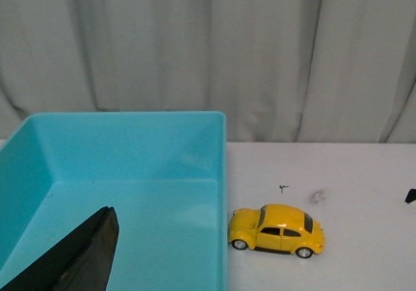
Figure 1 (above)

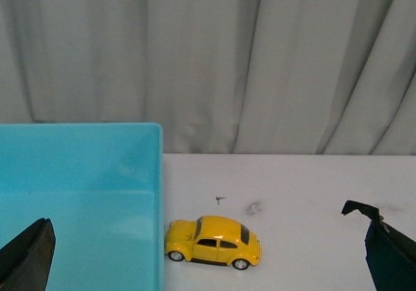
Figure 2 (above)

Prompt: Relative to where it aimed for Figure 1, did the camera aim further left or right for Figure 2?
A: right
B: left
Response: A

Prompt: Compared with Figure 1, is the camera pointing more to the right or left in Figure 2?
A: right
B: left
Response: A

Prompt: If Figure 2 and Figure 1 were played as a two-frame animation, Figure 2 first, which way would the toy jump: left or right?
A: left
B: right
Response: B

